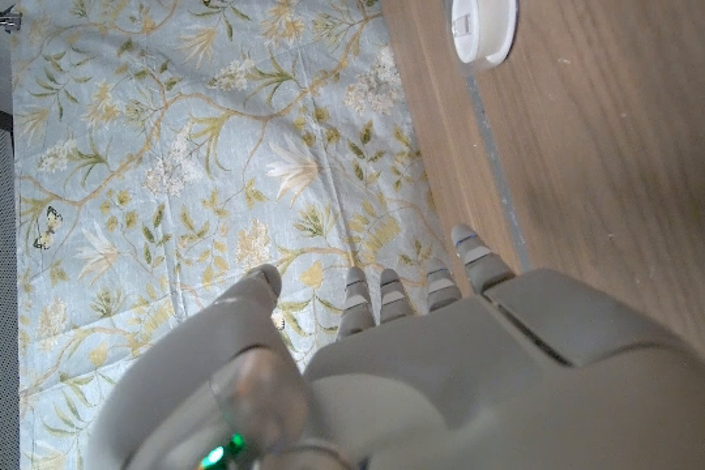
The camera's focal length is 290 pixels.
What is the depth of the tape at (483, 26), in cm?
19.0
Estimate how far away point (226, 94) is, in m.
0.573
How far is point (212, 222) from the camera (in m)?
0.543
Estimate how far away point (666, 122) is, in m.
0.107
